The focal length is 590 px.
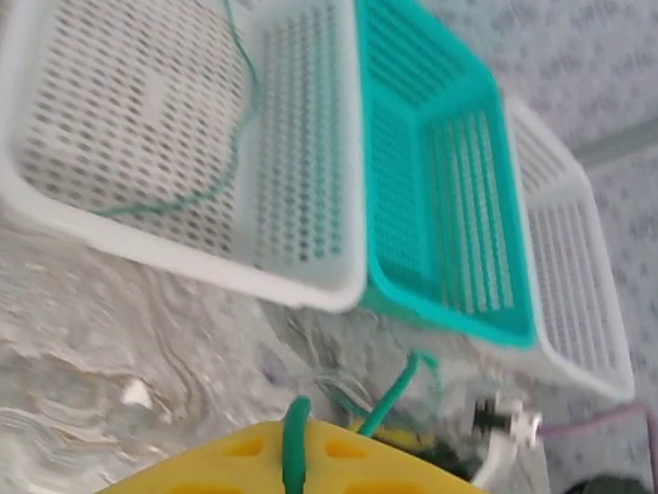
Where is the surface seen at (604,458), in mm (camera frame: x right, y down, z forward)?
(354, 272, 785)

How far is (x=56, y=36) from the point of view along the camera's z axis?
15.89 inches

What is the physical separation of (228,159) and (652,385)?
24.43 inches

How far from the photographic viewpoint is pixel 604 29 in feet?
2.251

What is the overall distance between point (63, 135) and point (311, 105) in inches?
8.06

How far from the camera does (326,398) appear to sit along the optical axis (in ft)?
1.676

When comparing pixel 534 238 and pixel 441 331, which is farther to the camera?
pixel 534 238

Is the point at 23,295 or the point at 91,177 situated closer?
the point at 23,295

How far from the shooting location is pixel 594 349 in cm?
79.6

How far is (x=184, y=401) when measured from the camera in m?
0.407

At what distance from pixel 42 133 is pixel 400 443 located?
13.23 inches

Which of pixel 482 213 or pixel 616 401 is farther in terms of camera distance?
pixel 616 401

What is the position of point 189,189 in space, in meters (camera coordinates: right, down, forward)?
(-0.110, -0.045, 0.455)

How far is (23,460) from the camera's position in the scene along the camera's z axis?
1.050 ft

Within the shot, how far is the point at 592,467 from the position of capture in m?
0.791

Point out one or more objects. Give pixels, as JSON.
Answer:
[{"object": "green cable", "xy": [292, 481]}]

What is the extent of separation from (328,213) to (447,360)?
0.971 ft

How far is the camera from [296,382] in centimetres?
49.1
